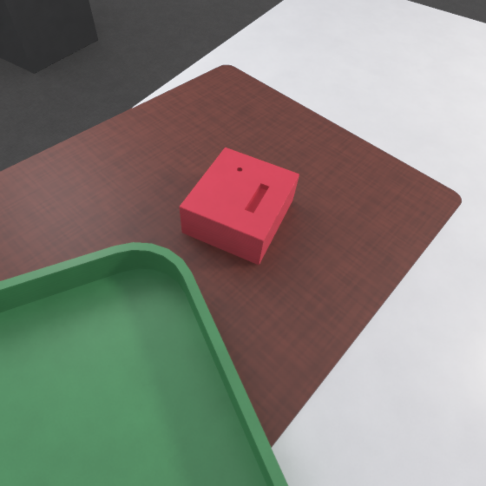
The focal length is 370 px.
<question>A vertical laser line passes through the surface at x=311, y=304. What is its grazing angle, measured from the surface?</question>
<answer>~90°.</answer>
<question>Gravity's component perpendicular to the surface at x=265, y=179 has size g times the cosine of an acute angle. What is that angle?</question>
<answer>~1°.</answer>
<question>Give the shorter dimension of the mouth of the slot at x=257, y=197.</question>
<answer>~0.9 centimetres.</answer>
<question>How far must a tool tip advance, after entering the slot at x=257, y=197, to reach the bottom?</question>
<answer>~0.6 centimetres.</answer>
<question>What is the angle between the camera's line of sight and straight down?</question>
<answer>~36°.</answer>
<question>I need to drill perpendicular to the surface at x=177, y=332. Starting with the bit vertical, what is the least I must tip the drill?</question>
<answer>~0°.</answer>
